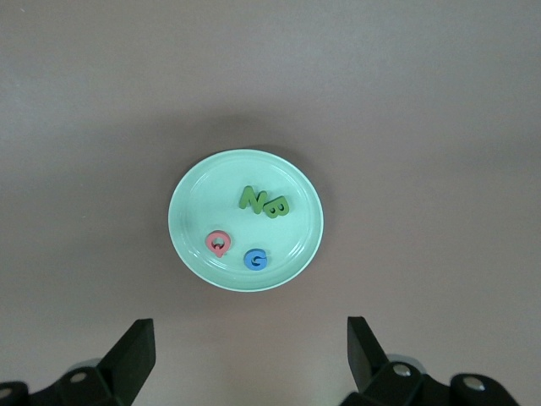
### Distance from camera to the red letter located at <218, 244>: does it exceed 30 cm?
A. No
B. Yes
B

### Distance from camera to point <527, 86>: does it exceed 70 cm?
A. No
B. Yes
A

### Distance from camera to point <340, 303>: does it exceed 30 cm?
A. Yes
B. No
A

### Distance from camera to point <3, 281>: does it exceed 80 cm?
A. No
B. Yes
A

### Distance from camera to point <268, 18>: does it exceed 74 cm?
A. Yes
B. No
B

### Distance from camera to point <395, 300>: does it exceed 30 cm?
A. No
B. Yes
B

